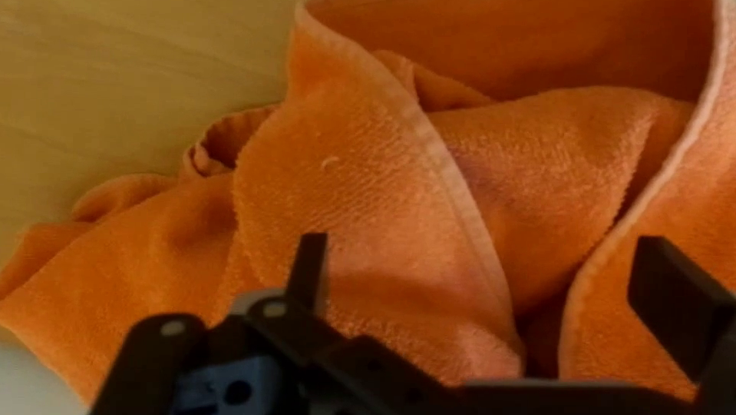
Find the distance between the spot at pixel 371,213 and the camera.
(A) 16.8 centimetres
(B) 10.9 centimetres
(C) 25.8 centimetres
A
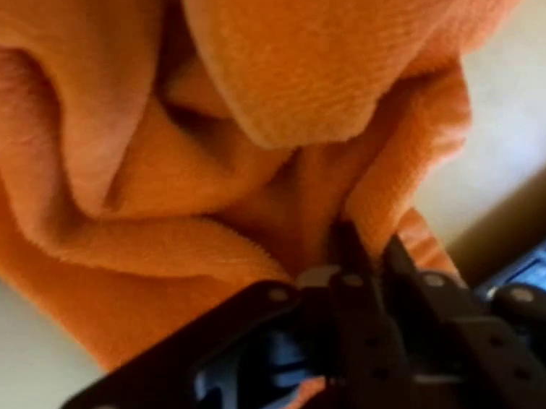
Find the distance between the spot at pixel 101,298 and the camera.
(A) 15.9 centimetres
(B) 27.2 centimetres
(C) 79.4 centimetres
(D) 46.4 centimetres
A
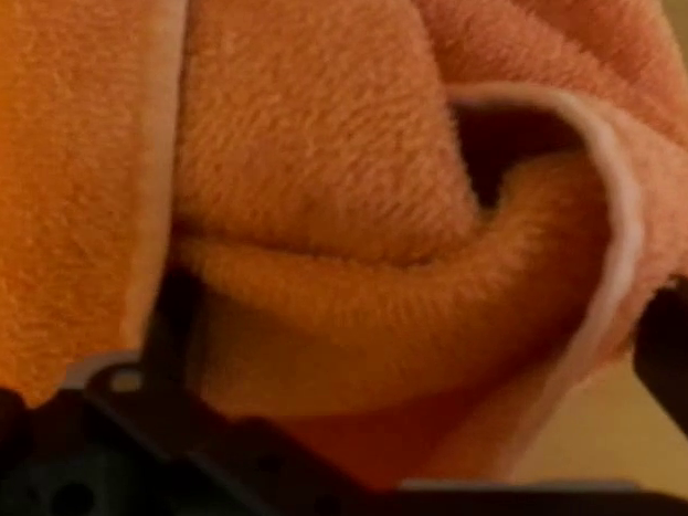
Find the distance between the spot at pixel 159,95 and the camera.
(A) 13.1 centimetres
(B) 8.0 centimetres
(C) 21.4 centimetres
A
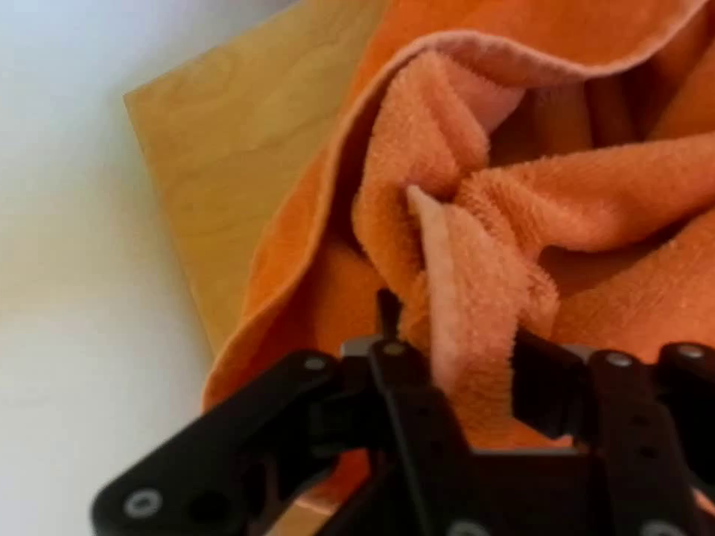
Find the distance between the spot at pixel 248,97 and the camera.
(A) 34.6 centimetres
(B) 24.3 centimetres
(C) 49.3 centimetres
A
